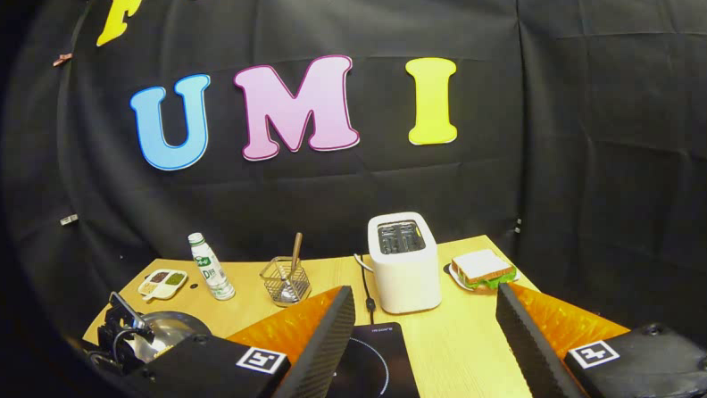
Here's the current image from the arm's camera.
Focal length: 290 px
Is pixel (230, 161) at a shallower depth than pixel (651, 117)?

no

Estimate depth: pixel (250, 233). [m]

By my estimate, pixel (250, 233) is 0.987 meters from the camera.

Please compute the straight-line distance between pixel (651, 117) and pixel (611, 34). [m]

Taking depth into account, pixel (651, 117) and pixel (611, 34) are 0.328 meters apart.

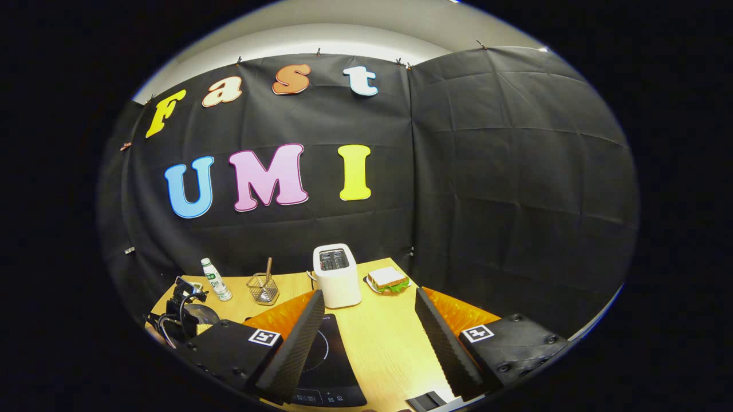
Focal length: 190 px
Is pixel (424, 254) at a shallower depth than pixel (282, 111)?

no

Estimate depth: pixel (441, 197). [m]

By my estimate, pixel (441, 197) is 0.962 meters from the camera.

Please compute the straight-line distance between pixel (405, 167) and pixel (230, 273). [m]

Taking depth into account, pixel (405, 167) and pixel (230, 273) are 1.274 meters apart.

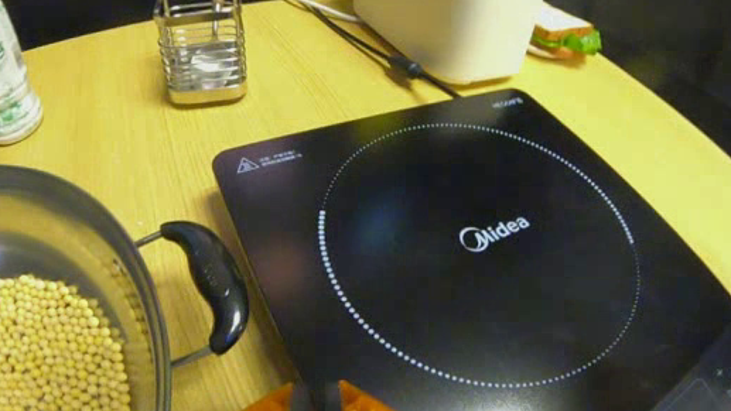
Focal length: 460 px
Is pixel (86, 342) at a shallower depth than the table at (118, 119)?

yes

Estimate depth: the induction cooktop at (485, 260). [m]

By my estimate, the induction cooktop at (485, 260) is 0.238 meters from the camera.

Please compute the straight-line distance between pixel (263, 153) and pixel (450, 208). [m]

Taking depth into account, pixel (263, 153) and pixel (450, 208) are 0.119 meters apart.

